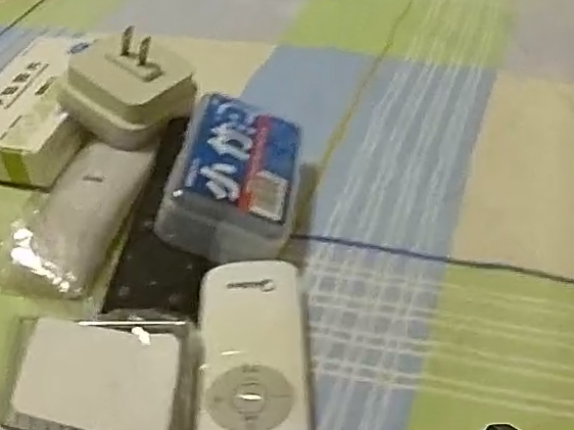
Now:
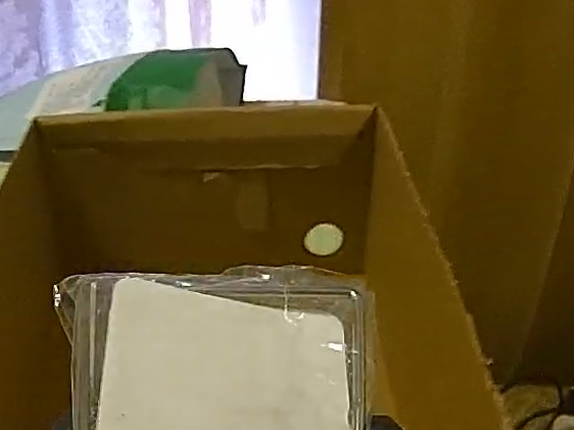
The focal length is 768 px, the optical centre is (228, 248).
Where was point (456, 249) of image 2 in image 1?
out of view
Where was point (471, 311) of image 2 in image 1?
out of view
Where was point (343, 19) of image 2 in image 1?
out of view
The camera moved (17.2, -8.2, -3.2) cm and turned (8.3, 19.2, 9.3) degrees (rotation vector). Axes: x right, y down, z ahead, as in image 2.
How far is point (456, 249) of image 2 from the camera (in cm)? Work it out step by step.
Match in image 1: out of view, so can't triangulate
Estimated depth ≈ 86.8 cm
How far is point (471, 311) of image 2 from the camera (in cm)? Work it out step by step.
Match in image 1: out of view, so can't triangulate
Estimated depth ≈ 92.5 cm
